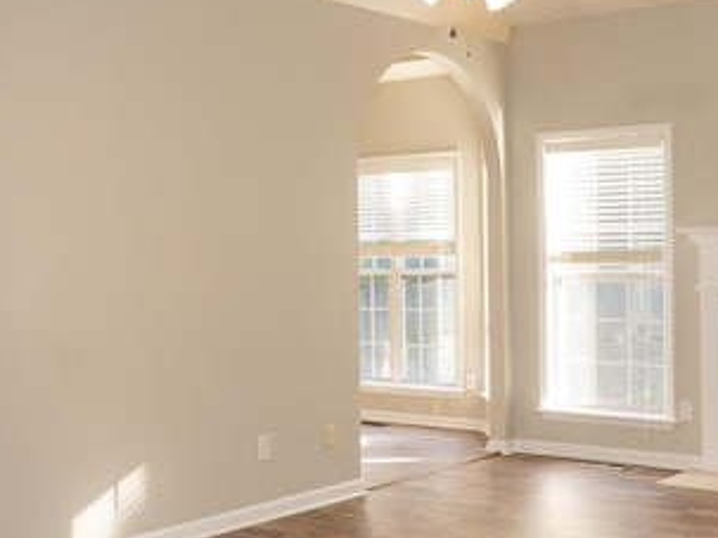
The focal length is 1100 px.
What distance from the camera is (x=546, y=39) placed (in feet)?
23.6

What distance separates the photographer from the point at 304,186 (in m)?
5.77

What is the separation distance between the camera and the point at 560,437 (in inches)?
283

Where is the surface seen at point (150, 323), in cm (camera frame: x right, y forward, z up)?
(-92, 504, -24)

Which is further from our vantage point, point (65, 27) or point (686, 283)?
point (686, 283)

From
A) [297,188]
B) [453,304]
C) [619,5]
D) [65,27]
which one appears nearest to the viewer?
[65,27]

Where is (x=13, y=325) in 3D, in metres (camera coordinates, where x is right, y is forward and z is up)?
(-1.36, 4.50, -0.22)

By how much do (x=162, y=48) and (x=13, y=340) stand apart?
4.81 ft

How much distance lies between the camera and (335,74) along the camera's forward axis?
19.4ft

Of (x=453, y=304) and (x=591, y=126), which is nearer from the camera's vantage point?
(x=591, y=126)

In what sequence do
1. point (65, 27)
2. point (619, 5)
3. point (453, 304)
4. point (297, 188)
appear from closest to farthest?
point (65, 27), point (297, 188), point (619, 5), point (453, 304)

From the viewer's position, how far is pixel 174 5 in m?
5.08

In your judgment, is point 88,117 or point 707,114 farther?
point 707,114

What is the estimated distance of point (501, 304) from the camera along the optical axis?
7.38 m

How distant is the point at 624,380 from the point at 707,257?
3.26 ft

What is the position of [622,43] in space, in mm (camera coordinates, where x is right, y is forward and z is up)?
(1668, 6823, 1430)

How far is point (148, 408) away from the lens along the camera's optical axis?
5.04 m

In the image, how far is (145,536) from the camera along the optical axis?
5.03 meters

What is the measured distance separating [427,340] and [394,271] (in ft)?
2.08

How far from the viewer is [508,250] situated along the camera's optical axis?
290 inches

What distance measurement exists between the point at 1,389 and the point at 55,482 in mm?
478

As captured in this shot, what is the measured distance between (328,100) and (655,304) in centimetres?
248

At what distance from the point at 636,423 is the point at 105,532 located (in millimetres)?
3425
